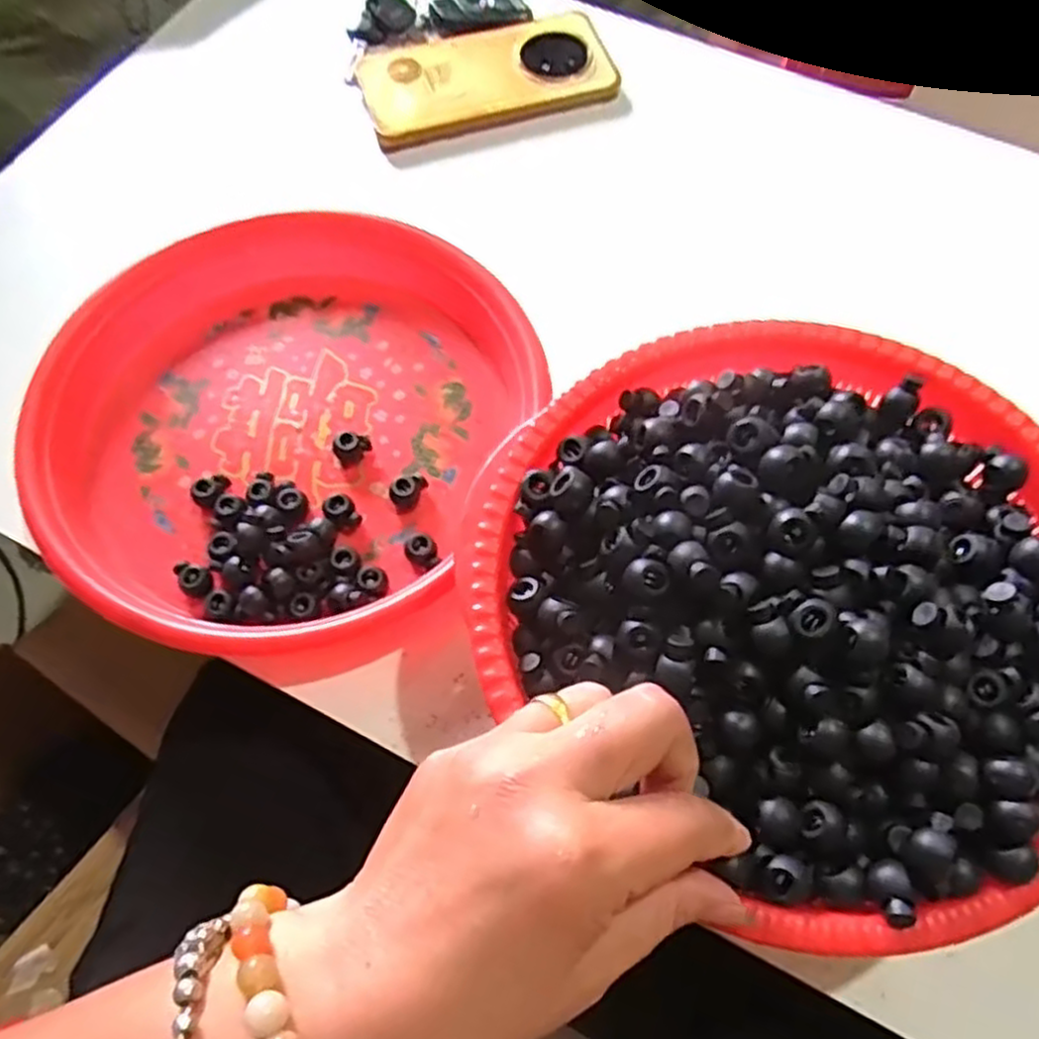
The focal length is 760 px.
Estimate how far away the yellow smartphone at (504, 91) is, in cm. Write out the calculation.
Opposite edges: (365, 108), (606, 49)
Real size parallel to the image plane ≈ 16.1 cm
Size in the image = √((606 − 365)² + (108 − 49)²) = 248 px
Depth = focal length × real size ÷ size in the image = 760 × 16.1 ÷ 248 = 49.3 cm
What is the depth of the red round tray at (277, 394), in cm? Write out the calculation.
Opposite edges: (23, 397), (551, 394)
Real size parallel to the image plane ≈ 26.8 cm
Size in the image = √((551 − 23)² + (397 − 394)²) = 528 px
Depth = focal length × real size ÷ size in the image = 760 × 26.8 ÷ 528 = 38.6 cm
